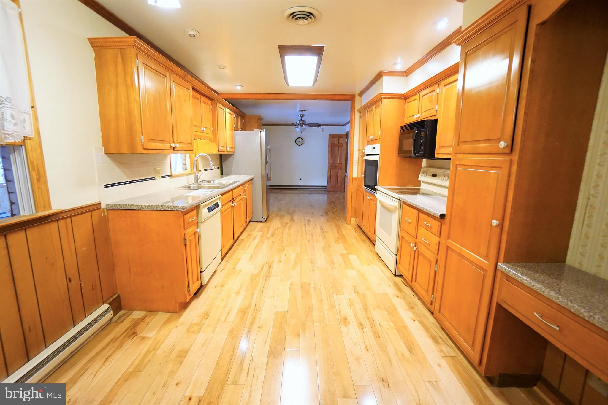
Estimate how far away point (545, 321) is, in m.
1.077
